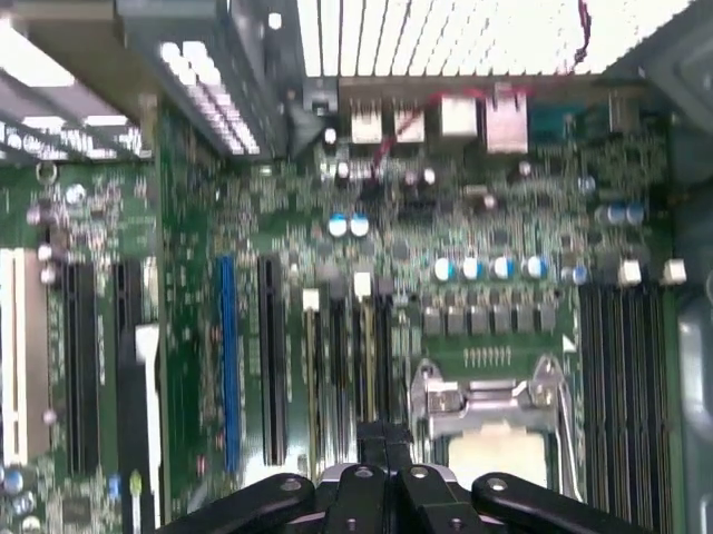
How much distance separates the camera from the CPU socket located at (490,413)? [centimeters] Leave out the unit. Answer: 19.3
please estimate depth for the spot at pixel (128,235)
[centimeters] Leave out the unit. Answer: 19.2
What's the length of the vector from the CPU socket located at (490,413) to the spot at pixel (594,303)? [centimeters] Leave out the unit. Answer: 6.9
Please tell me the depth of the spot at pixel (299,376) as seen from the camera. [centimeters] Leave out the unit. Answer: 19.4
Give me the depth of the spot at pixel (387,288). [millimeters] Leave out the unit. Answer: 179
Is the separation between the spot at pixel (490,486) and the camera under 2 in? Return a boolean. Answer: False
